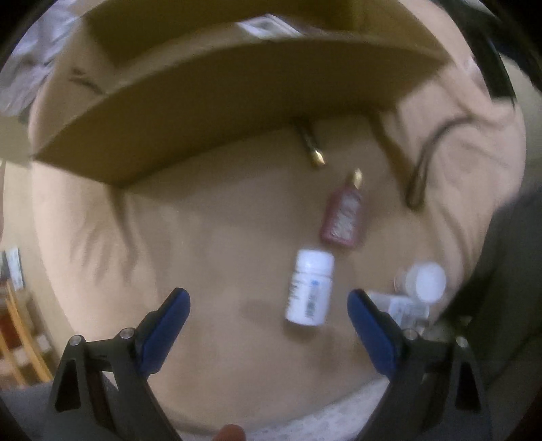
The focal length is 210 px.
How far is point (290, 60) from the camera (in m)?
0.073
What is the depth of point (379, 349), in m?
0.065
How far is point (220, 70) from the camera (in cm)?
6.8
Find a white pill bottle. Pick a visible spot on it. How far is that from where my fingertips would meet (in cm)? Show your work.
Where the fingertips would meet: pixel (268, 284), depth ~ 13.1 cm
White pill bottle: pixel (310, 288), depth ~ 12.5 cm
Forward = object depth - fingertip depth = 12.5 - 13.1 = -0.6 cm
Right of the fingertips ~ 2.6 cm
Down from the fingertips ~ 0.1 cm
Total distance = sqrt(forward**2 + right**2 + down**2) = sqrt((-0.6)**2 + 2.6**2 + 0.1**2) = 2.7 cm
